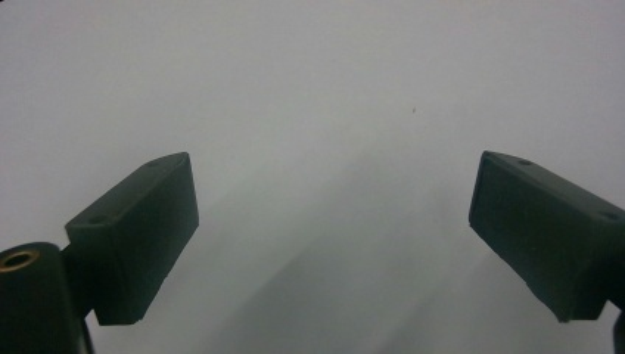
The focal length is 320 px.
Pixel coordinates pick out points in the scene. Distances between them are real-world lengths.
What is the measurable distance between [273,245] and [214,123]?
0.081 meters

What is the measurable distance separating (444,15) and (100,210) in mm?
205

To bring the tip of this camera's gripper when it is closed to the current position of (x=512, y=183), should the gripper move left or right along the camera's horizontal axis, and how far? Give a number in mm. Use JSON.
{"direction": "right", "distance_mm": 41}

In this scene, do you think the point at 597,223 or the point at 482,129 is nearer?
the point at 597,223

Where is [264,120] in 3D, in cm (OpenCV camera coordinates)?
(-2.6, -3.0, 17.1)

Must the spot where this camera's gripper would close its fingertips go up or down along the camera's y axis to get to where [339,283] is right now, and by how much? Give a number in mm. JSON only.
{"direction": "down", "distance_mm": 41}

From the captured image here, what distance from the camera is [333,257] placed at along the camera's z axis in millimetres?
133

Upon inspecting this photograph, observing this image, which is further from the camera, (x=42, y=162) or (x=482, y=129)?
(x=42, y=162)

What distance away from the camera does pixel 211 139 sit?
173mm

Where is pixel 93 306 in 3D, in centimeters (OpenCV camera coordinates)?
(-4.6, 2.7, 6.6)

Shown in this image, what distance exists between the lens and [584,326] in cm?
11.3

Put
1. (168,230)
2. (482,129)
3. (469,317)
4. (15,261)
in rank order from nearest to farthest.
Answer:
(15,261) → (168,230) → (469,317) → (482,129)

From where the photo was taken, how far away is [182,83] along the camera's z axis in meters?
0.200

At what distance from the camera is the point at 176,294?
136 mm

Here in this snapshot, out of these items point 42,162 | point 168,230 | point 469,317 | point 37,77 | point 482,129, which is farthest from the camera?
point 37,77

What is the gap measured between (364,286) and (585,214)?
0.081 meters

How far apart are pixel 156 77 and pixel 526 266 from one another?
21.9cm

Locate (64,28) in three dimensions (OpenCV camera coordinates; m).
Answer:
(-0.203, -0.121, 0.259)

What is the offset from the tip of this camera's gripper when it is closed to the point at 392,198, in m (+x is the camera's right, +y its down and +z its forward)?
(0.025, 0.007, 0.026)

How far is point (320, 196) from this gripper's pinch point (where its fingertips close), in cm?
3.3

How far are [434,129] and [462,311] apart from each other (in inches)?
3.17

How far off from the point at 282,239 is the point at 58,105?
0.597 ft

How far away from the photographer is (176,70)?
0.208 meters

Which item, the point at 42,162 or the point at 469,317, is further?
the point at 42,162

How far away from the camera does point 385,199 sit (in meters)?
0.138

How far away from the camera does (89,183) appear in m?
0.172

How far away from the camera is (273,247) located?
5.46 inches
